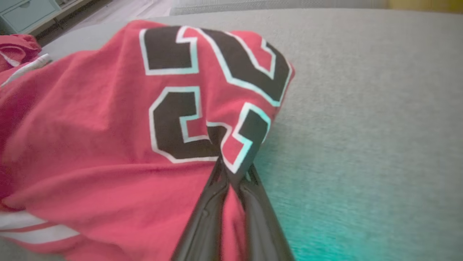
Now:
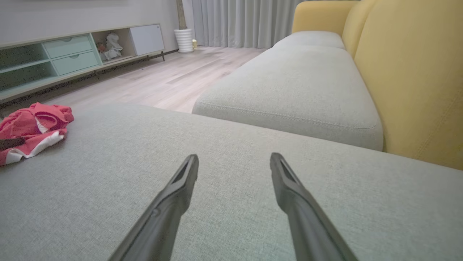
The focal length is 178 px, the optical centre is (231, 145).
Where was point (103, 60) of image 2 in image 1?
[60, 4]
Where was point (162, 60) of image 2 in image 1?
out of view
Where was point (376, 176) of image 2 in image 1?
[376, 22]
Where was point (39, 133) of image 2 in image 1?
[11, 67]
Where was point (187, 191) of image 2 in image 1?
on the gripper
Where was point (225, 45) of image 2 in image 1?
out of view
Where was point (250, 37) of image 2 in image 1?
out of view
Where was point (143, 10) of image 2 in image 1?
out of view
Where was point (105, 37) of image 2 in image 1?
out of view
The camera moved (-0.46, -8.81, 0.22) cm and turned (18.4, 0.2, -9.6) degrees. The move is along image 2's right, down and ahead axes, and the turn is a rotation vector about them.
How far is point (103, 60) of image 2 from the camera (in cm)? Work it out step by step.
Same point in image 1: (60, 4)
Lens distortion: too large to triangulate
Depth ≈ 212.7 cm
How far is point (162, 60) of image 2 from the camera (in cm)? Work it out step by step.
Same point in image 1: out of view, so can't triangulate
Depth ≈ 280.5 cm
